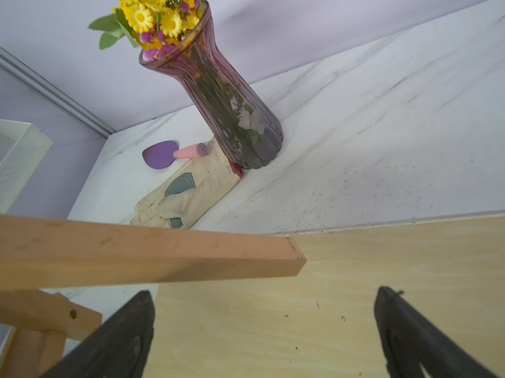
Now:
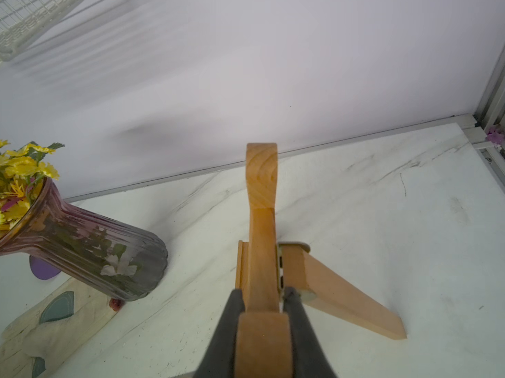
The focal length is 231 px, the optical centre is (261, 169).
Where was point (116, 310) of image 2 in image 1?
[240, 177]
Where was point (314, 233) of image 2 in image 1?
[462, 85]
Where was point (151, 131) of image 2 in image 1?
[257, 12]
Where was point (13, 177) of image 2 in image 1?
out of view
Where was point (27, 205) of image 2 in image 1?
[195, 21]
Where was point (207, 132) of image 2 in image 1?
[317, 7]
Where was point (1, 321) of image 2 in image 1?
[129, 202]
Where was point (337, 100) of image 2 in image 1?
out of view
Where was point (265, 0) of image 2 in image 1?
out of view
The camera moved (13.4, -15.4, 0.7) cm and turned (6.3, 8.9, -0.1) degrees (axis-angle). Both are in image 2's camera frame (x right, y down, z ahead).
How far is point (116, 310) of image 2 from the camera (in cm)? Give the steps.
In image 1: (240, 177)
Lens distortion: small, but non-square pixels can throw off triangulation
Depth by eye ≈ 36.7 cm
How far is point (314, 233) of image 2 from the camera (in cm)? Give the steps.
In image 1: (462, 85)
Lens distortion: small, but non-square pixels can throw off triangulation
Depth by eye ≈ 34.2 cm
